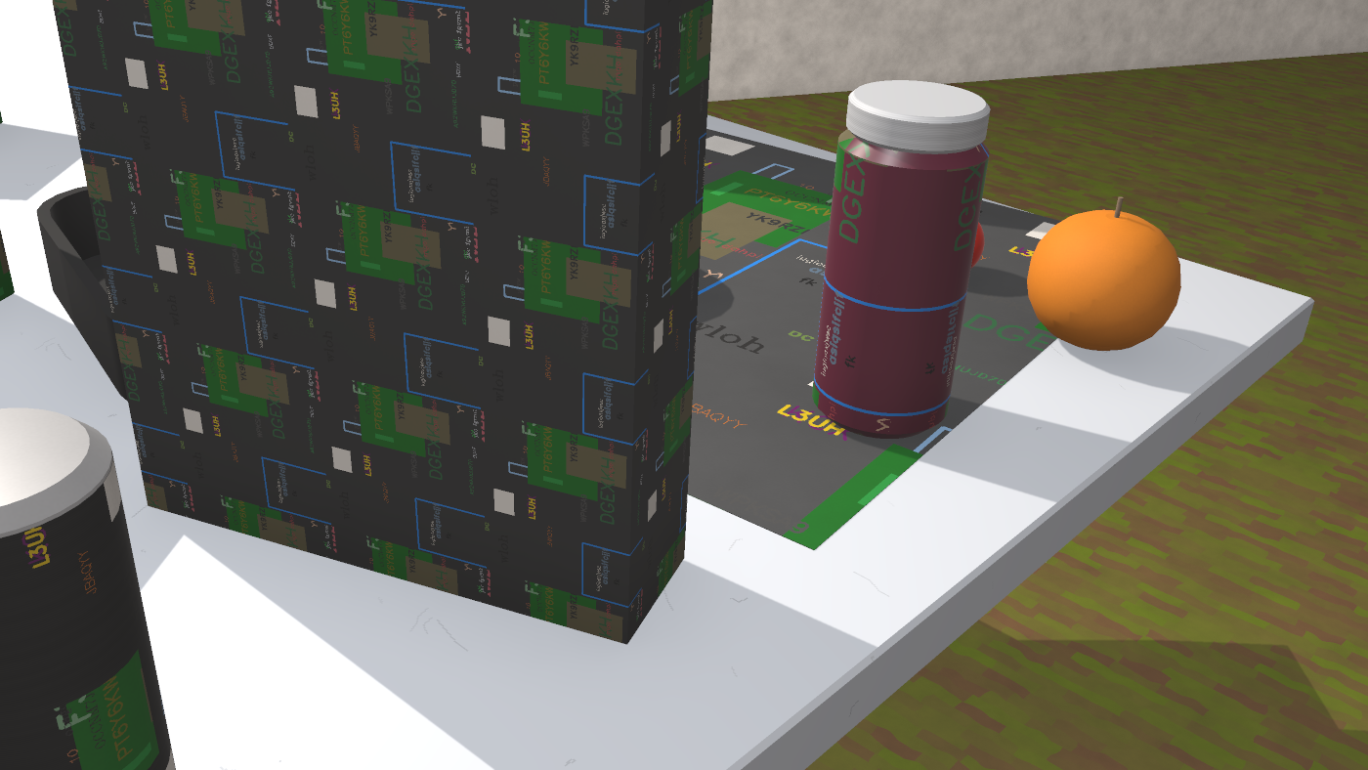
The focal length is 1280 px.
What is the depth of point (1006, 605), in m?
1.467
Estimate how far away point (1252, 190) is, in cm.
279.9
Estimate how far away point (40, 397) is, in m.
0.571
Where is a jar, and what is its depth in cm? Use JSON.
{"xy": [899, 255], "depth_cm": 52.2}
